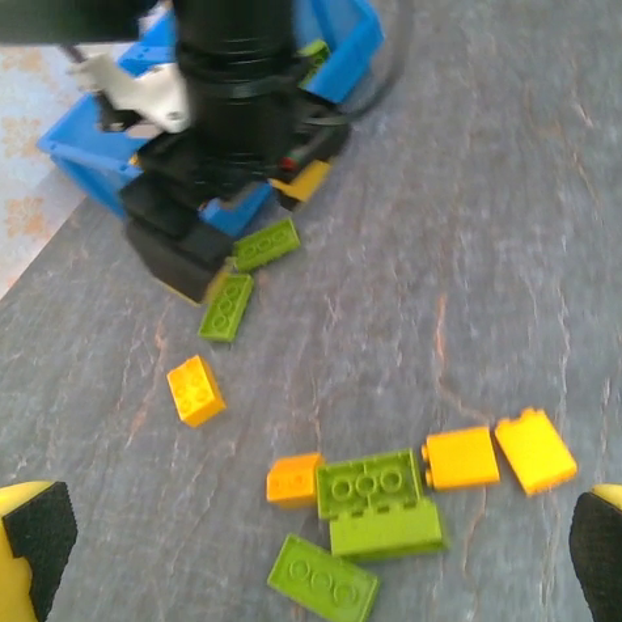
If the camera were centred on the lime green brick near (227, 308) and should pan to centre the large green brick near (331, 588), which pan direction would be an error, left or right?
=> left
Moving straight from the camera at a steady speed, which of the large green brick near (331, 588) or the lime green brick near (227, 308) would be reached later?
=> the lime green brick
For which would a laser rangefinder at the camera measure a longer light flight time: the large green brick near (331, 588) or the lime green brick near (227, 308)?
=> the lime green brick
If columns are counted from the image's left edge, is the large green brick near (331, 588)'s column number minus the lime green brick near (227, 308)'s negative or positive?
=> positive
